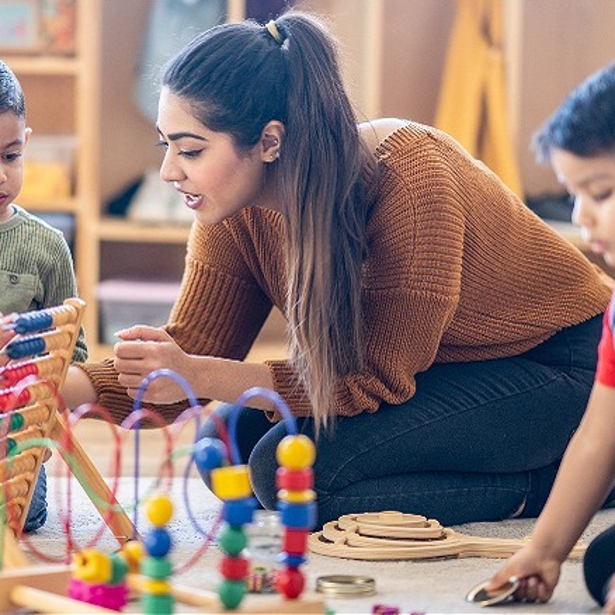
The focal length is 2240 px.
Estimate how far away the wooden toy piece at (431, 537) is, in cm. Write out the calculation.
Endpoints: (308, 539), (527, 539)
Actual span ≈ 22.2 cm
Apparent span = 527 - 308 = 219 px
Distance from the camera = focal length · actual span / apparent span = 2240 · 22.2 / 219 = 227.1 cm
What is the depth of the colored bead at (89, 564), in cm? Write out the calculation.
Endpoints: (71, 566), (111, 566)
Actual span ≈ 3.4 cm
Apparent span = 111 - 71 = 40 px
Distance from the camera = focal length · actual span / apparent span = 2240 · 3.4 / 40 = 190.4 cm
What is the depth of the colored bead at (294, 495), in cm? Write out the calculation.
Endpoints: (277, 496), (315, 496)
Actual span ≈ 3.2 cm
Apparent span = 315 - 277 = 38 px
Distance from the camera = focal length · actual span / apparent span = 2240 · 3.2 / 38 = 188.6 cm
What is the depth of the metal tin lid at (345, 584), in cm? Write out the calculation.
Endpoints: (315, 586), (376, 586)
Actual span ≈ 5.7 cm
Apparent span = 376 - 315 = 61 px
Distance from the camera = focal length · actual span / apparent span = 2240 · 5.7 / 61 = 209.3 cm
